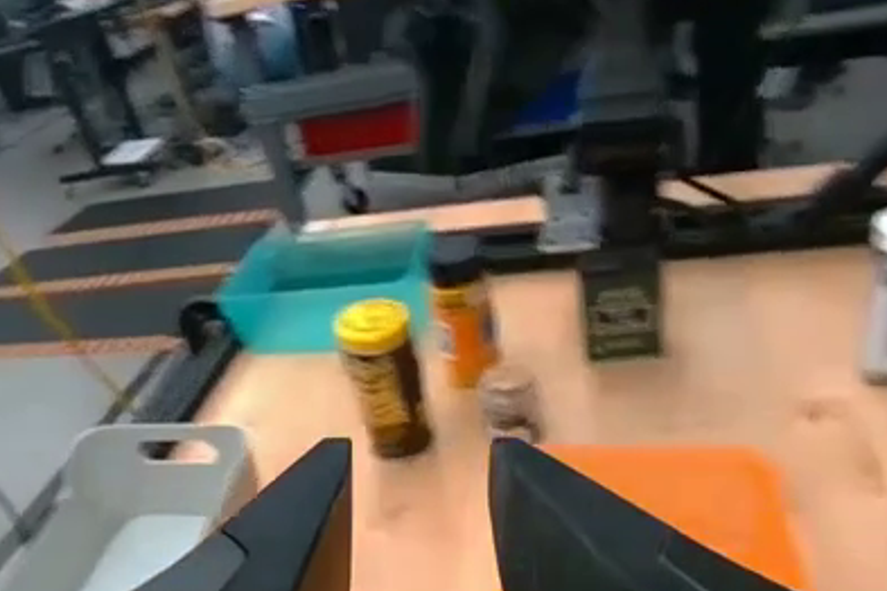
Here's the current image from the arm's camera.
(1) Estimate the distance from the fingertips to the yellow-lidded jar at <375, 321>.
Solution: Measured at the fingertips, my distance to the yellow-lidded jar at <375, 321> is 0.370 m.
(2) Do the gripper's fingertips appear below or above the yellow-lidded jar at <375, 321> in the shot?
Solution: The gripper's fingertips appear below the yellow-lidded jar at <375, 321> in the shot.
